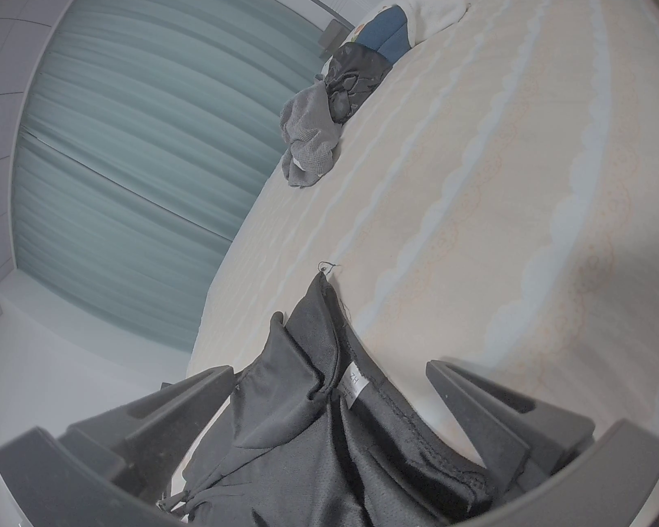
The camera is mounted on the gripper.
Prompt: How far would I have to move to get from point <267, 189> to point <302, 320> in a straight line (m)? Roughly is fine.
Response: approx 0.88 m

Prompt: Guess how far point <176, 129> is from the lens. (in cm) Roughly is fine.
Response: 109 cm or so.

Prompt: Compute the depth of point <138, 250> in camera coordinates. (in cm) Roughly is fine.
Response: Approximately 140 cm.

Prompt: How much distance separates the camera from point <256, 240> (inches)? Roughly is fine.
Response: It's 23 in away.

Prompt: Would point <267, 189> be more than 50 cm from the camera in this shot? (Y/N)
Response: Y

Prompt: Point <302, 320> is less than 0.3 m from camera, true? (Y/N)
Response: Y

